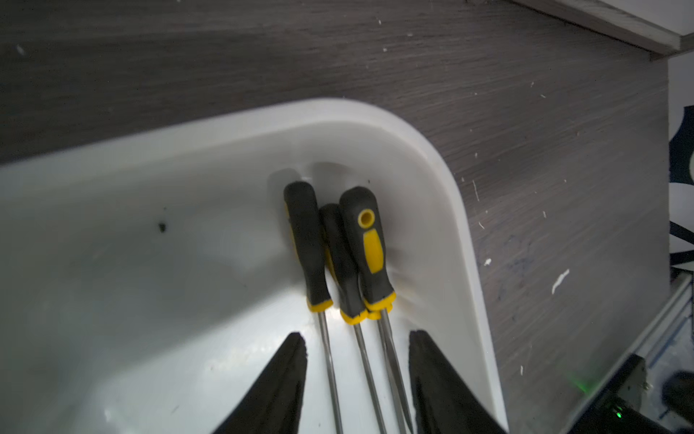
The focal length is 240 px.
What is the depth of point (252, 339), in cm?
11.5
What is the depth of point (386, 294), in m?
0.113
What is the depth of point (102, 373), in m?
0.091
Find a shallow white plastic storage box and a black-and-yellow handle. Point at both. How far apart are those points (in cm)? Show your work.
Shallow white plastic storage box: pixel (148, 320), depth ≈ 9.7 cm
Black-and-yellow handle: pixel (300, 195), depth ≈ 9.7 cm
Difference across the image ≈ 7.7 cm
Depth difference = 9.7 - 9.7 = 0.0 cm
Total distance = √(difference across the image² + depth difference²) = √(7.7² + 0.0²) = 7.7 cm
